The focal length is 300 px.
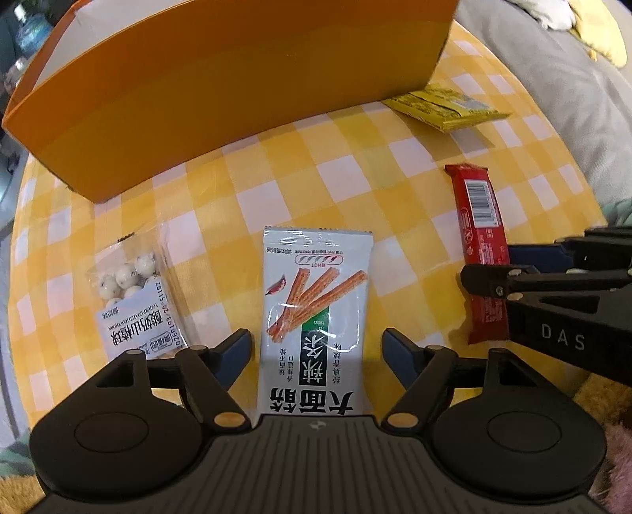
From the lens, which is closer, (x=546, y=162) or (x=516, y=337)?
(x=516, y=337)

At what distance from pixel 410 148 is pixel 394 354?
147 millimetres

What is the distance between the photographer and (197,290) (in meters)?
0.165

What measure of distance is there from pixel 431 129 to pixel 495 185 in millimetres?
66

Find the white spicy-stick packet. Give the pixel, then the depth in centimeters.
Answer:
[316,316], 15.4 centimeters

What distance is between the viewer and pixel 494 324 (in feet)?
0.493

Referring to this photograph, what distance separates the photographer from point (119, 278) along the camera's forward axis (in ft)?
0.495

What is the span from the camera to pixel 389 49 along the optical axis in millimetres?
157

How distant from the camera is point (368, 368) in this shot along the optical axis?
6.16 inches

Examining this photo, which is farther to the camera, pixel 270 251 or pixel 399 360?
pixel 270 251

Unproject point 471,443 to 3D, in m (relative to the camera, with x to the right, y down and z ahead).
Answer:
(0.032, 0.038, 0.048)

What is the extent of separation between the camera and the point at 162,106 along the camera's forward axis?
5.30 inches

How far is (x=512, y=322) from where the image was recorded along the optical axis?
0.099m

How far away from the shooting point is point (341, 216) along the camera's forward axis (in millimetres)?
180

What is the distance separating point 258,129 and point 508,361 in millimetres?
200

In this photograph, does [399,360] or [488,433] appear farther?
[399,360]

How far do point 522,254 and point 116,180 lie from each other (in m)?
0.275

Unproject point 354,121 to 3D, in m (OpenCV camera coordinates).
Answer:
(0.027, -0.107, 0.201)
